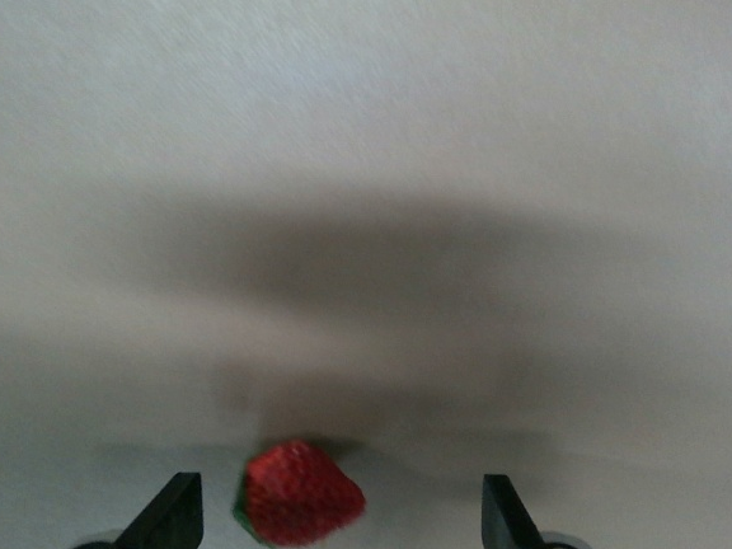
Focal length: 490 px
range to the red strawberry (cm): 13.8
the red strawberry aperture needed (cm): 3.0
